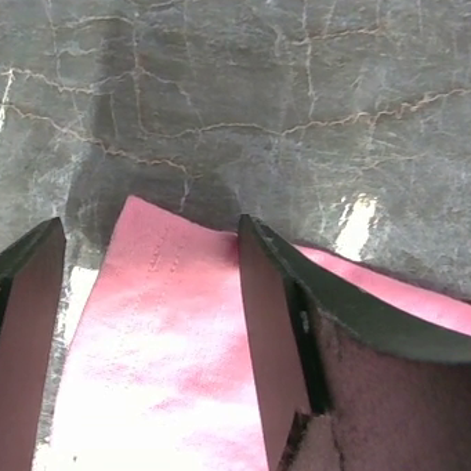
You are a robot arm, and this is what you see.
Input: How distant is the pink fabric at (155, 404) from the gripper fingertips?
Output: about 2.4 inches
